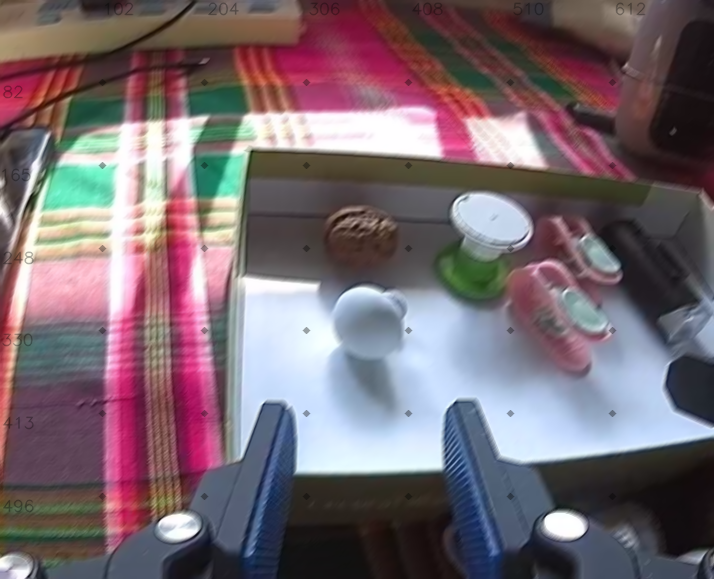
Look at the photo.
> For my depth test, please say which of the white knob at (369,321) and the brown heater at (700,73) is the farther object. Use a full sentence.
From the camera's viewpoint, the farther of the white knob at (369,321) and the brown heater at (700,73) is the brown heater.
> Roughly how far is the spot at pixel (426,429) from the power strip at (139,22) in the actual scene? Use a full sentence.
The segment joining the spot at pixel (426,429) and the power strip at (139,22) has a length of 34.7cm.
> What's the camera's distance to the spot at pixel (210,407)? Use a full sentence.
Seen from the camera, the spot at pixel (210,407) lies at a depth of 18.2cm.
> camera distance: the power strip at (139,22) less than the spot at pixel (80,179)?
No.
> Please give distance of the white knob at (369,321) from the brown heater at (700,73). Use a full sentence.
The distance of the white knob at (369,321) from the brown heater at (700,73) is about 28.6cm.
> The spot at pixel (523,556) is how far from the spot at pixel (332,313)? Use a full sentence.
The spot at pixel (332,313) and the spot at pixel (523,556) are 15.0cm apart.
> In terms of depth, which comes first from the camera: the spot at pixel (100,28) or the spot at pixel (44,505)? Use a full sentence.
Of the spot at pixel (100,28) and the spot at pixel (44,505), the lower depth value goes to the spot at pixel (44,505).
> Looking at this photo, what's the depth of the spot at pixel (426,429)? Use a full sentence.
The estimated depth of the spot at pixel (426,429) from the camera is 18.7cm.
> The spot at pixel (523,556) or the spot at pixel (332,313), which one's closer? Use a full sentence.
Between the spot at pixel (523,556) and the spot at pixel (332,313), the nearer to the camera turns out to be the spot at pixel (523,556).
